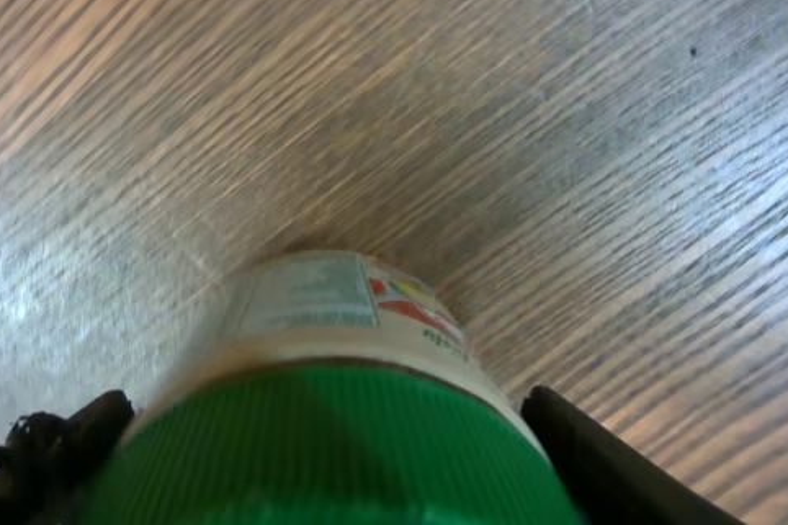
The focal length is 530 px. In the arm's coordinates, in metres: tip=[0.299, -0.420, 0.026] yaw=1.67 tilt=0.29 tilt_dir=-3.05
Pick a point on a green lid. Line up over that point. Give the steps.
Green lid: pixel (306, 444)
Spot straight below the gripper: (327, 346)
Error right in the image ≈ -0.001 m
Error up in the image ≈ 0.015 m (as if seen from straight overhead; perspective puts the point's pixel below the landing spot)
Image right, in the arm's axes = (cos(yaw), sin(yaw)) = (cos(1.67), sin(1.67)) = (-0.099, 0.995)
Image up, in the arm's axes = (-sin(yaw), cos(yaw)) = (-0.995, -0.099)
Move = error right * image right + error up * image up = -0.001 * (-0.099, 0.995) + 0.015 * (-0.995, -0.099) = (-0.015, -0.002) m
New position = tip + move = (0.299, -0.420) + (-0.015, -0.002) = (0.284, -0.422) m
Distance to move = sqrt((-0.015)^2 + (-0.002)^2) = 0.015 m
Lined up before moving (within 0.02 m)? 0.015 < 0.02, so yes
